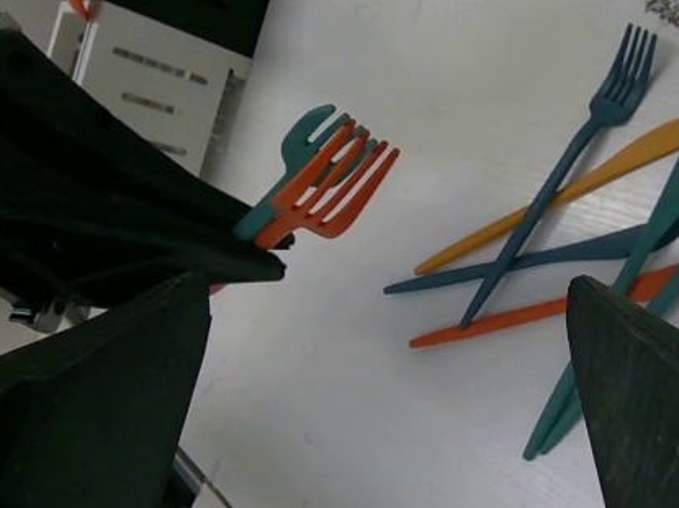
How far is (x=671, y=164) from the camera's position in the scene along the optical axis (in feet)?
0.907

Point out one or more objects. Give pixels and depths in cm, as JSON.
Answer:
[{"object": "white bin", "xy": [159, 89], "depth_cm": 52.0}]

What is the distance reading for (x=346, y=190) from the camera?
181mm

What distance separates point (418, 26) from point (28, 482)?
0.382 meters

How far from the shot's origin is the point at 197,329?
14.5cm

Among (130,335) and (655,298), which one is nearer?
(130,335)

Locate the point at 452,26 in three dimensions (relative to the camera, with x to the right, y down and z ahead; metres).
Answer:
(0.070, -0.143, 0.389)

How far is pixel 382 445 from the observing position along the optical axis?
0.389 m

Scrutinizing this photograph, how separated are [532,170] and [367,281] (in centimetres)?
13.5

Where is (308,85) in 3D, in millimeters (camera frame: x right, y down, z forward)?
(-24, -130, 493)

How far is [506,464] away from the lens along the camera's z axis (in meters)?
0.324

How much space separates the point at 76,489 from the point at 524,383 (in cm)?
26.1

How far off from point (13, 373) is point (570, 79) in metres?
0.301

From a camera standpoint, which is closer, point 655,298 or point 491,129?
point 655,298

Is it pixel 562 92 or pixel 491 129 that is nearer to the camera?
pixel 562 92

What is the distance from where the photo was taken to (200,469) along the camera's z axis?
530 millimetres

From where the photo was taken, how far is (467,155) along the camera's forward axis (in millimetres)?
367

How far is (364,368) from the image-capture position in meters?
0.409
